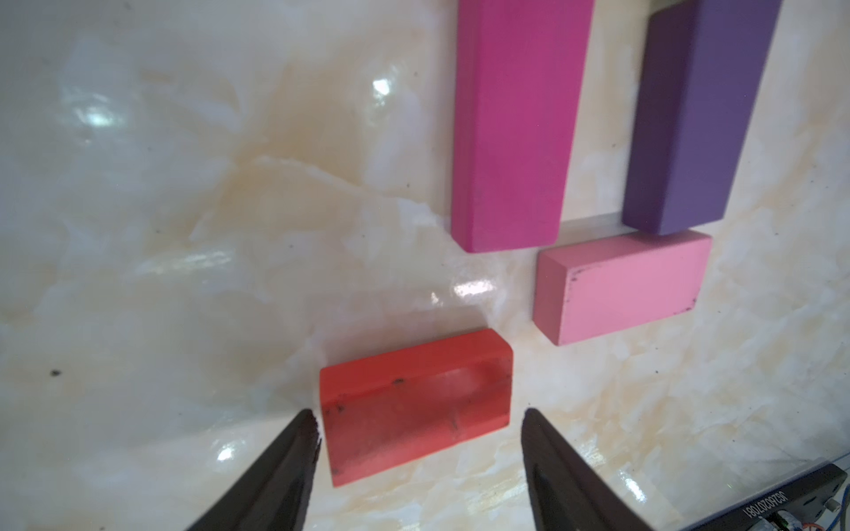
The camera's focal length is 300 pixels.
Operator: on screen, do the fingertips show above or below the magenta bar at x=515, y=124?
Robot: below
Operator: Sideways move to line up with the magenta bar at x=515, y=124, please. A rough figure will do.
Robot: 2 centimeters right
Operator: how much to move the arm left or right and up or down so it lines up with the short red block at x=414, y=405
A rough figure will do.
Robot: 0 centimeters left, 1 centimeter up
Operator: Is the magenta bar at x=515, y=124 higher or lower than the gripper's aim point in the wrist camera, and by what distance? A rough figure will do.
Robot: 8 centimeters up
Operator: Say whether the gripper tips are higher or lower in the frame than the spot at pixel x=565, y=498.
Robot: higher
